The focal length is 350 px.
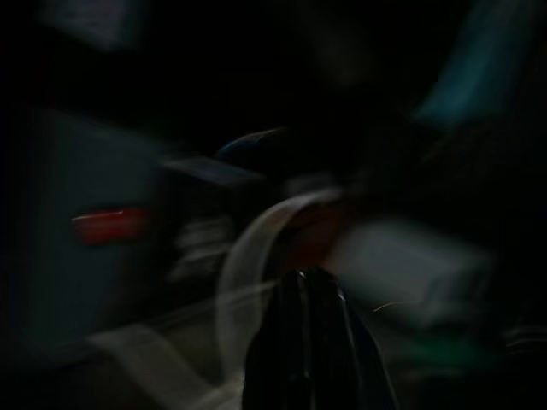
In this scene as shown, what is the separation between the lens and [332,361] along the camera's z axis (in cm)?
7.1

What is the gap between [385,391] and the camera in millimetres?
67

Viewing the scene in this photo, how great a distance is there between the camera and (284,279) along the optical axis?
0.100 meters

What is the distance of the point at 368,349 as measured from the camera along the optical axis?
7.5cm
